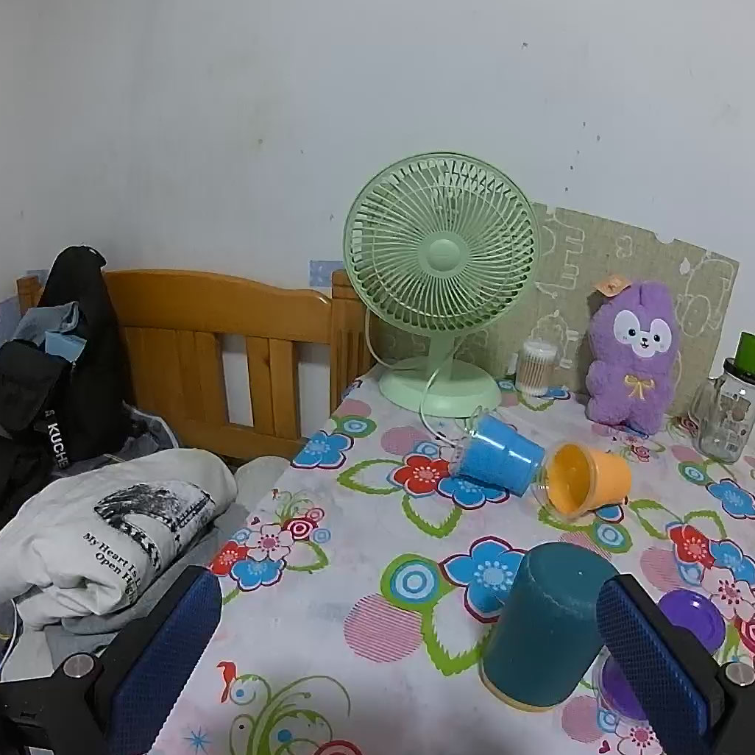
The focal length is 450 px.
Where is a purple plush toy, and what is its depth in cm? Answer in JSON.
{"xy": [632, 330], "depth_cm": 56.4}
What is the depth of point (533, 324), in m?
0.670
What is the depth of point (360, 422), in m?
0.557
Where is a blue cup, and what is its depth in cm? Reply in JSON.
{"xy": [497, 456], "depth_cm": 43.1}
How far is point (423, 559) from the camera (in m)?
0.366
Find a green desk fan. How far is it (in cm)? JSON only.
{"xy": [440, 234], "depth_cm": 43.3}
